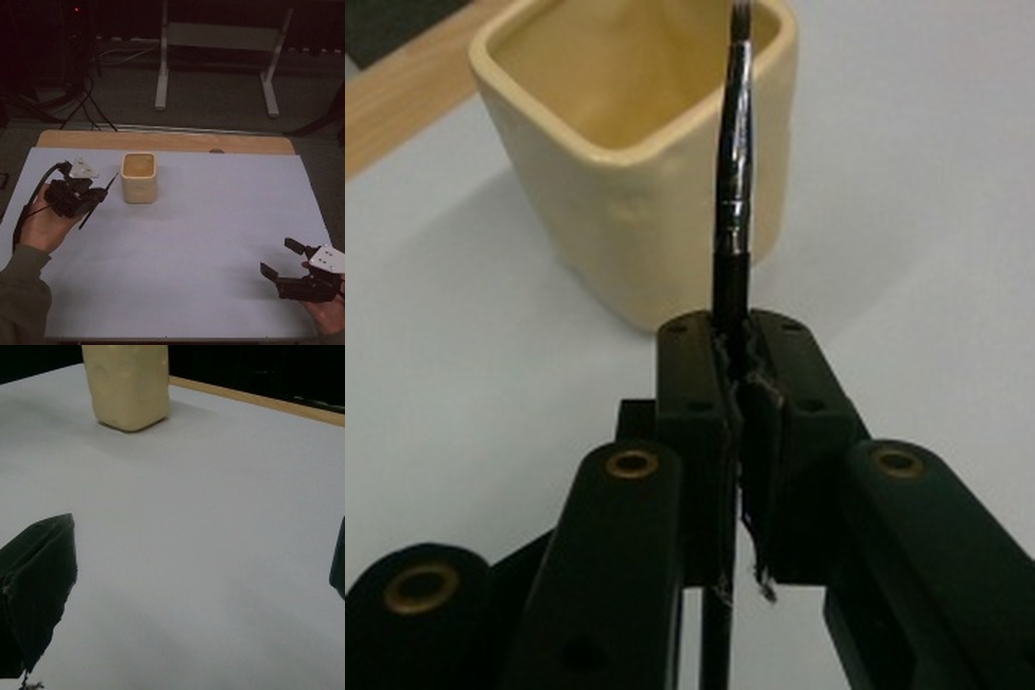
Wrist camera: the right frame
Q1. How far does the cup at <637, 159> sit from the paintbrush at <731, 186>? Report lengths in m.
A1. 0.074 m

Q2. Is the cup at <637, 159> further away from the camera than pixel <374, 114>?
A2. no

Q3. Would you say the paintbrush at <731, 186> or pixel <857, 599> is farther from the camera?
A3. the paintbrush at <731, 186>

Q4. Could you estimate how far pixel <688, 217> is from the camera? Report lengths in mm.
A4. 199 mm

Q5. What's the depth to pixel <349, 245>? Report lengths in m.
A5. 0.303 m

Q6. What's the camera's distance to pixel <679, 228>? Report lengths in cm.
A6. 20.0 cm

